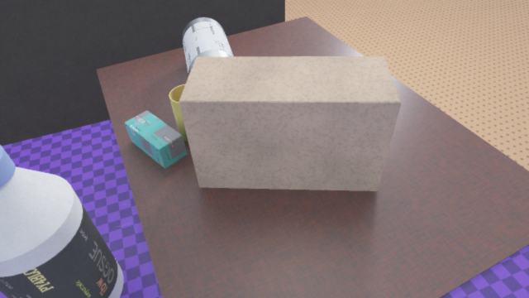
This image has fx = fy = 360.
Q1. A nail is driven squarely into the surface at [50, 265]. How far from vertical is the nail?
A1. About 90°.

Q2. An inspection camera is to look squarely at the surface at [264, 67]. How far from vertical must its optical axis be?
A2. About 0°.

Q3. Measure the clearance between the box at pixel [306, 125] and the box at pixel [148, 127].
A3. About 2.3 cm.

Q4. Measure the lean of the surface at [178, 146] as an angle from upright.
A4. About 0°.

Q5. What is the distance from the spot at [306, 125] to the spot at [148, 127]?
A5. About 18.7 cm.

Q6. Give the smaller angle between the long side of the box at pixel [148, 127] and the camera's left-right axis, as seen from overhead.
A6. About 43°.

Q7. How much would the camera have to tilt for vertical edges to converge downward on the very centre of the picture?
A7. About 47°.

